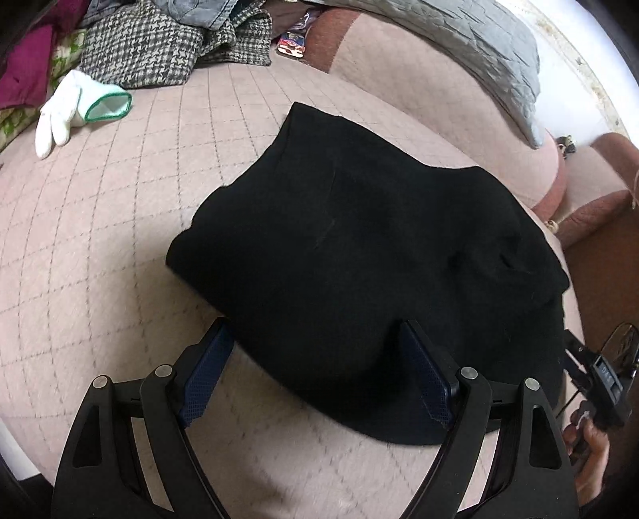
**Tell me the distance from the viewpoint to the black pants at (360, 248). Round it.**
0.15 m

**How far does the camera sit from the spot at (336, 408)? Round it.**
0.11 m

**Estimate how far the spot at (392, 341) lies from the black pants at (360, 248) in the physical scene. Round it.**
0.06 m

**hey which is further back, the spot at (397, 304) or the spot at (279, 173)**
The spot at (279, 173)

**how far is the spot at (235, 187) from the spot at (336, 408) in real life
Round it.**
0.15 m

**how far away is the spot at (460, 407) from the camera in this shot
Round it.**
0.06 m

